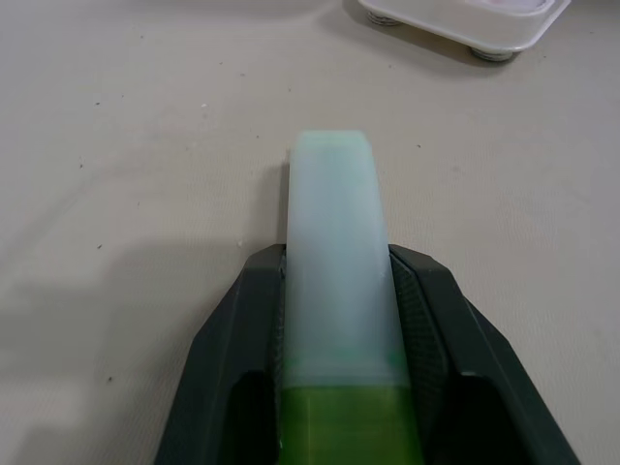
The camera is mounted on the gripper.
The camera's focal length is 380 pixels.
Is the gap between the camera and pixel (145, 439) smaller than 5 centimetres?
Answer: no
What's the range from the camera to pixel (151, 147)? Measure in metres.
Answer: Close to 0.136 metres.
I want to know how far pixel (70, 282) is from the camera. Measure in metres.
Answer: About 0.106 metres.
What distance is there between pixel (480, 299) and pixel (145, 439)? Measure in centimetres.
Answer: I'd say 8.8 centimetres.
